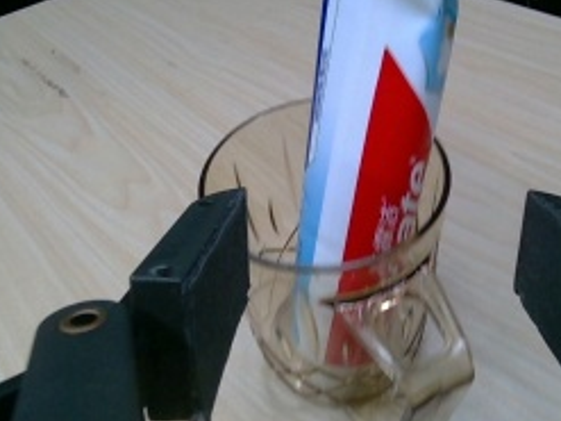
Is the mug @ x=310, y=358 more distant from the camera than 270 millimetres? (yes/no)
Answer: no
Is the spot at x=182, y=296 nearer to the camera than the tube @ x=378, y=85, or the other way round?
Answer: the spot at x=182, y=296
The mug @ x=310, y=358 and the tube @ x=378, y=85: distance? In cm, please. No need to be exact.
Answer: 9 centimetres
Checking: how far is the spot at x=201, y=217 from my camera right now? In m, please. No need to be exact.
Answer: 0.09 metres
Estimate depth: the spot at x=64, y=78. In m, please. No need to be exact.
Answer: 0.41 metres
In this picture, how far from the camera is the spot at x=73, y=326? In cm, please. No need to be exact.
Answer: 7 centimetres
